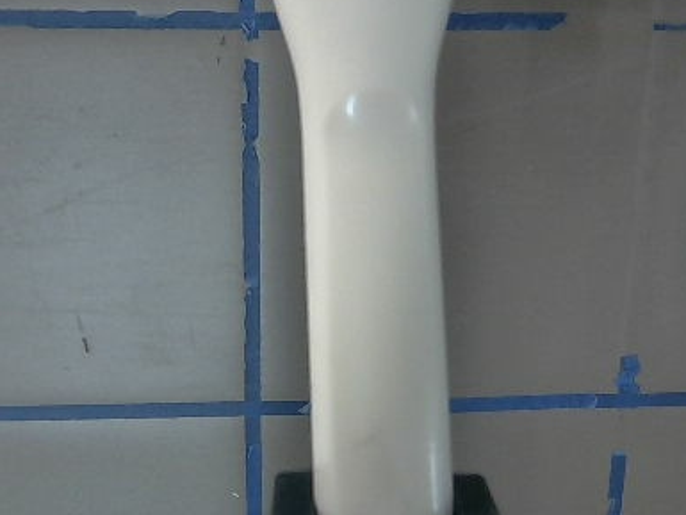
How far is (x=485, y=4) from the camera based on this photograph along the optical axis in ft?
1.56

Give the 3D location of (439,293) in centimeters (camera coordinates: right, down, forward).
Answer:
(1.7, 0.6, 14.5)

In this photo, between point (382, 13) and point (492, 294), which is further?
point (492, 294)

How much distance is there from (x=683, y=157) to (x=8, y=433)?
450mm

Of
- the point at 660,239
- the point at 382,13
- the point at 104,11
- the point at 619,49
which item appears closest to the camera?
the point at 382,13

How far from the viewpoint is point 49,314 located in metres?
0.50

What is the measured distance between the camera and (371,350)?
0.456 feet

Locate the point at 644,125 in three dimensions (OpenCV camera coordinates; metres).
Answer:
(0.180, -0.079, 0.500)

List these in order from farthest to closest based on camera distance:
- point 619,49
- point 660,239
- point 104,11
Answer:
point 660,239 > point 619,49 > point 104,11

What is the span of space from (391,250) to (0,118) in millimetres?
394

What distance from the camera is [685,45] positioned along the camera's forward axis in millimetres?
490

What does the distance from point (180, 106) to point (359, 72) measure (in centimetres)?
35.2

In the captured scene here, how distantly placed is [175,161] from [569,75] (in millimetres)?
237

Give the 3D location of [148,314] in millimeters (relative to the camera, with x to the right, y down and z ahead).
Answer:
(-119, 35, 503)

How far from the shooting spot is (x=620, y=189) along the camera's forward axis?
50.9 centimetres

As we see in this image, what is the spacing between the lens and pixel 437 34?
146mm

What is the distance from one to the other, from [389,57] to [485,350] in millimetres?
407

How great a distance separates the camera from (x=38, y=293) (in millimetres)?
494

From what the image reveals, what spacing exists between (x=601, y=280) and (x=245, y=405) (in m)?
0.24

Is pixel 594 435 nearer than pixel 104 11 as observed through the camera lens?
No

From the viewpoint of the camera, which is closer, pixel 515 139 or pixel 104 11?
pixel 104 11

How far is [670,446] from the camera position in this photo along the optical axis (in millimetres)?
556

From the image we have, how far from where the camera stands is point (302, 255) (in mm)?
503
